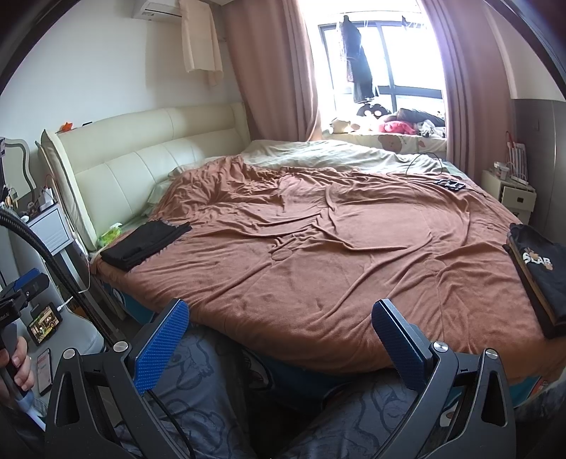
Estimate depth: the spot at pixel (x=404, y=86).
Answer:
181.3 cm
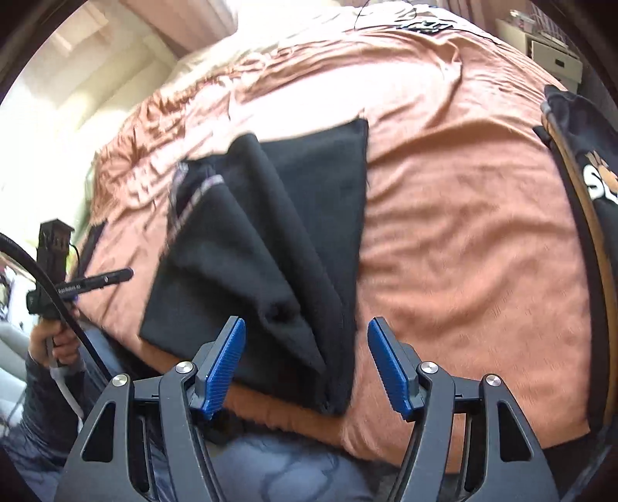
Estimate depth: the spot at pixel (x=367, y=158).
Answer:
32.4 cm
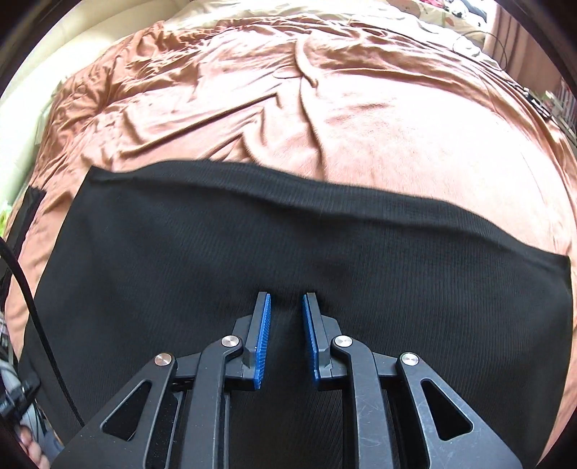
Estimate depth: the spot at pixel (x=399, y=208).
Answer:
13.9 cm
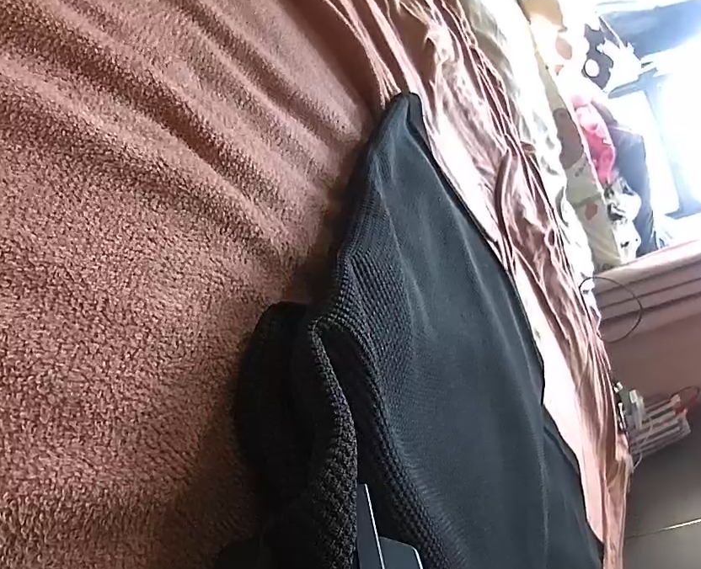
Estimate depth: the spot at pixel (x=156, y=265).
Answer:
10.7 cm
